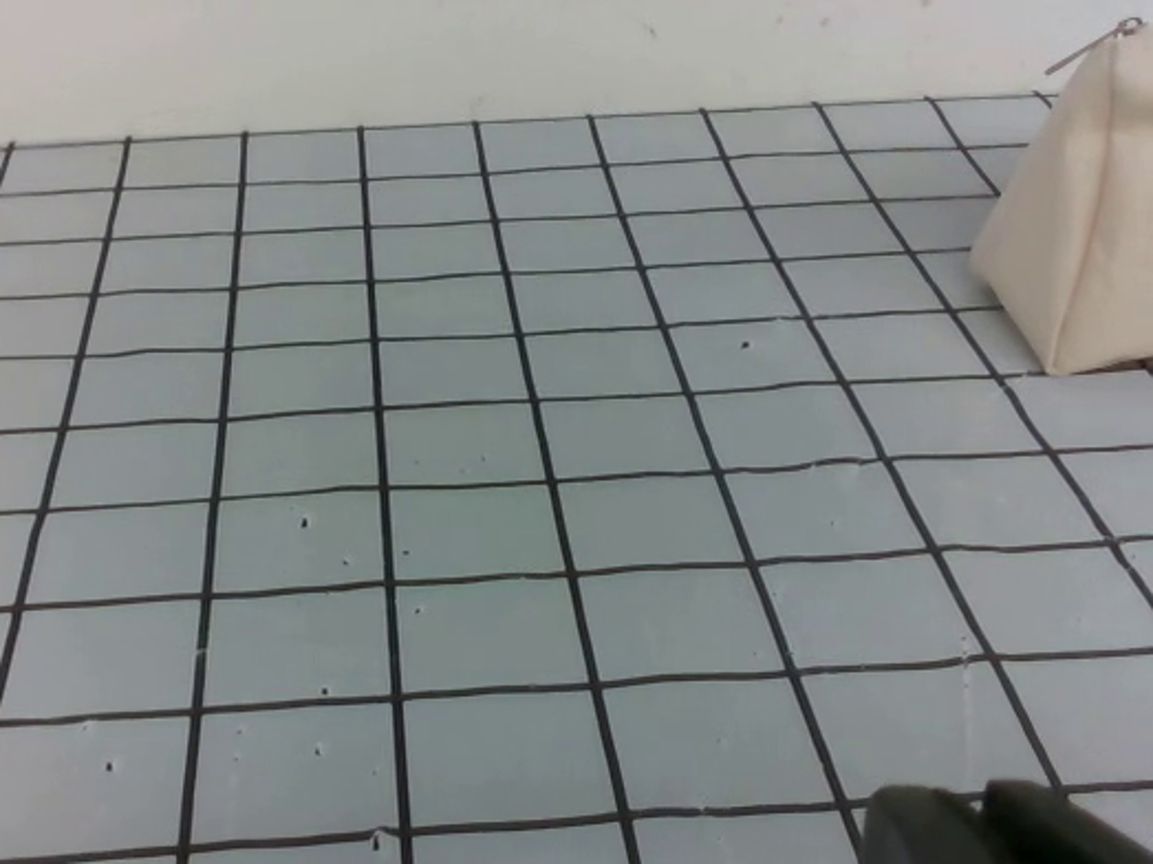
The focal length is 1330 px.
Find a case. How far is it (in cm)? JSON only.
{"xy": [1083, 217], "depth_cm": 50.7}
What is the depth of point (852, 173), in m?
0.66
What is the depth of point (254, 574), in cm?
44.9
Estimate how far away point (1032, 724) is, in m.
0.40
